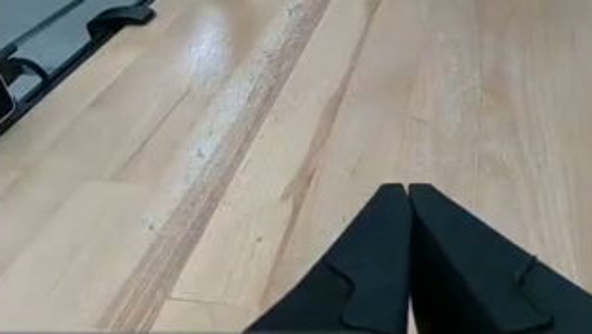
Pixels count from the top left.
[INFO] the spot at <583, 142> depth (from camera): 14 inches.
[INFO] the spot at <380, 73> observed depth: 18 inches.
[INFO] depth difference (the spot at <375, 42> farther than the spot at <20, 306>): 7 inches.
[INFO] distant one of the spot at <575, 69>, the spot at <541, 321>: The spot at <575, 69>.
[INFO] the spot at <558, 189> range from camera: 13 inches.
